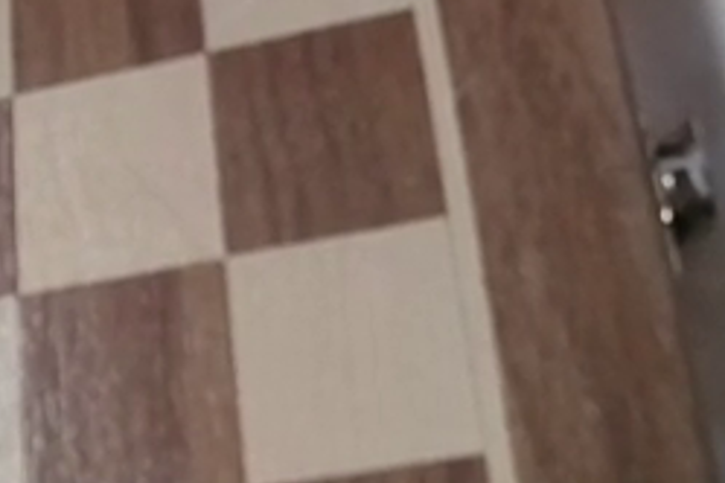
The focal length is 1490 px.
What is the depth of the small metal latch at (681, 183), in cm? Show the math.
Actual size ≈ 1.4 cm
Edge pixels: (670, 132), (692, 234)
Size in pixels = √((692 - 670)² + (234 - 132)²) = 104 px
Depth = focal length × actual size / size in pixels = 1490 × 1.4 / 104 = 20.1 cm
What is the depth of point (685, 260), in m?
0.198
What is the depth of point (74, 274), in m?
0.200
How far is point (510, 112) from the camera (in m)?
0.190
